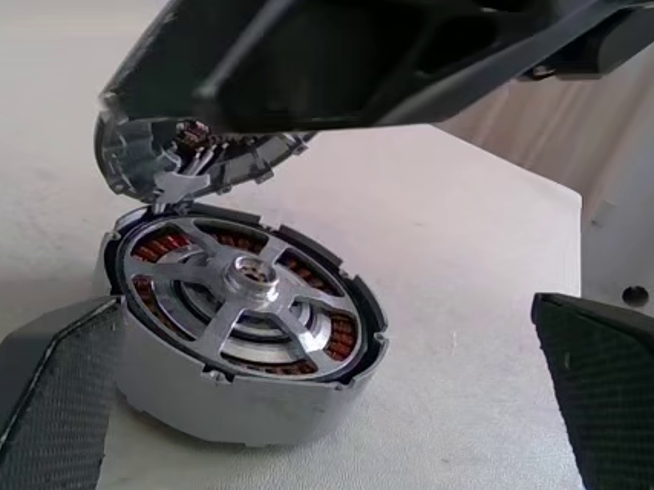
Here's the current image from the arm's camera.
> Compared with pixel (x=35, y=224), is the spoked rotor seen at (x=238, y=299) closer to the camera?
yes
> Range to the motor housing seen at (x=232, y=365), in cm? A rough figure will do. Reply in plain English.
Seen from the camera, the motor housing seen at (x=232, y=365) lies at a depth of 16 cm.
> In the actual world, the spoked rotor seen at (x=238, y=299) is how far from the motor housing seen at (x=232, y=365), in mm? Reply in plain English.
The distance of the spoked rotor seen at (x=238, y=299) from the motor housing seen at (x=232, y=365) is about 26 mm.
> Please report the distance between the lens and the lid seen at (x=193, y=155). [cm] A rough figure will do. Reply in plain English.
The range from the camera to the lid seen at (x=193, y=155) is 18 cm.
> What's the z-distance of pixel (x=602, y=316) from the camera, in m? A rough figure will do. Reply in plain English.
In camera coordinates, pixel (x=602, y=316) has a depth of 0.09 m.
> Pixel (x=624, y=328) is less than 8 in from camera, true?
yes
